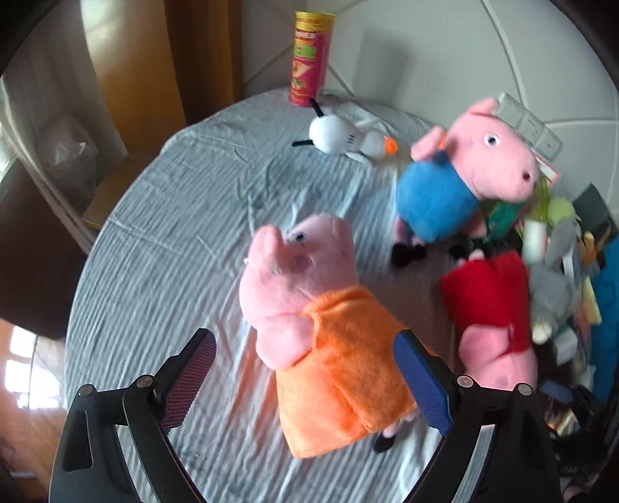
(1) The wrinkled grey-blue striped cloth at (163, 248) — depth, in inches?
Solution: ~9.7 in
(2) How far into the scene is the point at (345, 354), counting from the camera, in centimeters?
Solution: ~13.1 cm
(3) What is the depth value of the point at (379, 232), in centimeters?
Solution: ~27.9 cm
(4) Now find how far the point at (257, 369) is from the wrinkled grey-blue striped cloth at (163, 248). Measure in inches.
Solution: ~6.9 in
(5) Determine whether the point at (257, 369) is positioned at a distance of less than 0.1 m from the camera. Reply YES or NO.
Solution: NO
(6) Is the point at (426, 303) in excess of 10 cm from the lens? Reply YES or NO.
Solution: YES
